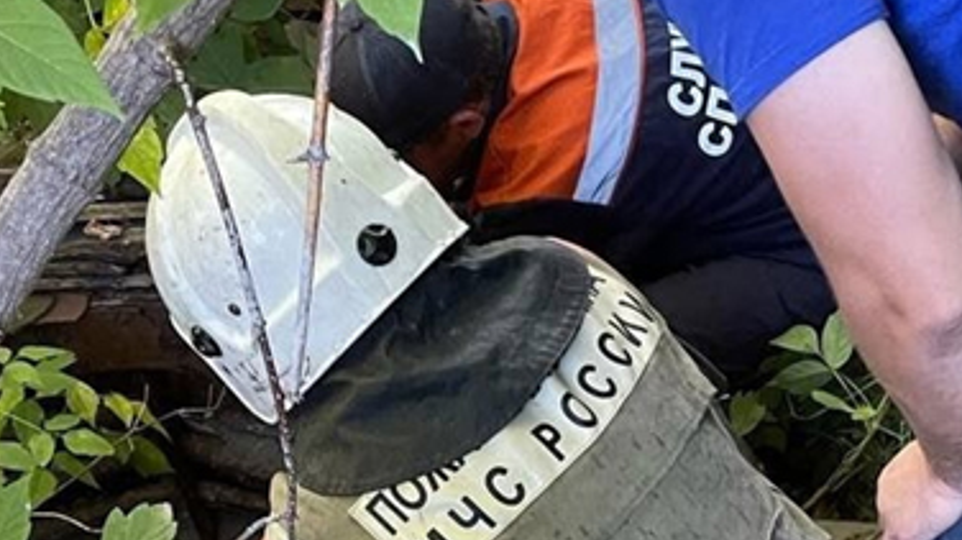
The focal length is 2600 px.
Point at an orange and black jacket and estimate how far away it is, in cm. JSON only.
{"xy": [615, 121], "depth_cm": 291.7}
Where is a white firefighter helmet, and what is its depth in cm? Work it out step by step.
Pixel: (275, 234)
Edges: (182, 336), (385, 147)
Span in pixels = sqrt((385 - 182)**2 + (336 - 147)**2) = 277 px
Real span ~ 24.2 cm
Depth = focal length * real span / span in pixels = 2600 * 24.2 / 277 = 227.1 cm
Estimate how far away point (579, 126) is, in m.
2.929
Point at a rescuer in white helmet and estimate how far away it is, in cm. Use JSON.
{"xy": [523, 523], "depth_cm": 228.3}
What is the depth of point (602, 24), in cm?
291.7
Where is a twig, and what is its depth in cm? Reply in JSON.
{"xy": [313, 203], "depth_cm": 170.2}
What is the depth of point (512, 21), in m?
2.943
